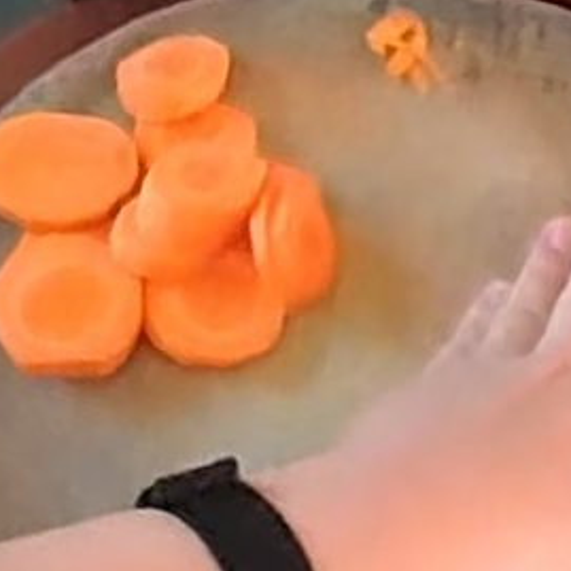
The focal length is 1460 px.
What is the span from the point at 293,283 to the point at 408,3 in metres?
0.145

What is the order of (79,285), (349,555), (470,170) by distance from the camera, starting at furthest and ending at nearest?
(470,170)
(79,285)
(349,555)

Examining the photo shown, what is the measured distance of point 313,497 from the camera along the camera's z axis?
1.205 feet

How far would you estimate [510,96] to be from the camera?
1.813 ft

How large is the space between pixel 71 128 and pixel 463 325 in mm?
154

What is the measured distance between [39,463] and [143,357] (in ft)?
0.160

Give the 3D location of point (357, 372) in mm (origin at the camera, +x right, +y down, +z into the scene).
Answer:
(24, 29, 497)

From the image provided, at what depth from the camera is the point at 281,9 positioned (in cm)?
56.6

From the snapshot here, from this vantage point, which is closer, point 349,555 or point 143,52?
point 349,555

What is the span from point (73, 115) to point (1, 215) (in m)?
0.047

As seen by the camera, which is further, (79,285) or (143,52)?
(143,52)

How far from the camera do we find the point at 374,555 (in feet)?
1.193

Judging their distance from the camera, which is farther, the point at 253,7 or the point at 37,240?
the point at 253,7

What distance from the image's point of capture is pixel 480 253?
20.52 inches

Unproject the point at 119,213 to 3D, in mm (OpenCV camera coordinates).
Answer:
(-57, -25, 500)

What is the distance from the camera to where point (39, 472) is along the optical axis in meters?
0.476

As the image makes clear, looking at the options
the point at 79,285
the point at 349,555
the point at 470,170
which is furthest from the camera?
the point at 470,170

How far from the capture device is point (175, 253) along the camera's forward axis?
1.614 feet

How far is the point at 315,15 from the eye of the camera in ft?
1.853

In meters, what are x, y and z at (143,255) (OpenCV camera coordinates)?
(-0.048, -0.010, 0.493)

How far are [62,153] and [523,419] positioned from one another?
0.656 ft

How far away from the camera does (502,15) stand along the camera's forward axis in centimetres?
57.1

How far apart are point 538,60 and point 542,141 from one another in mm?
36
